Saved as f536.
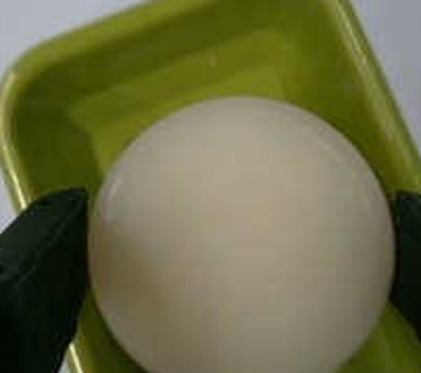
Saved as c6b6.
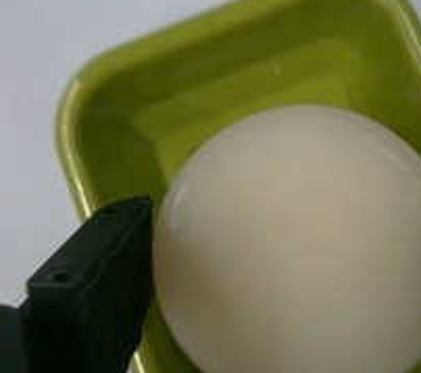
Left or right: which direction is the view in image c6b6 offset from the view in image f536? left
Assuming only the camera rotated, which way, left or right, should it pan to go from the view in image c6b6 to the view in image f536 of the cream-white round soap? right
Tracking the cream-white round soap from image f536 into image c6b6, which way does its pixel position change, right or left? right
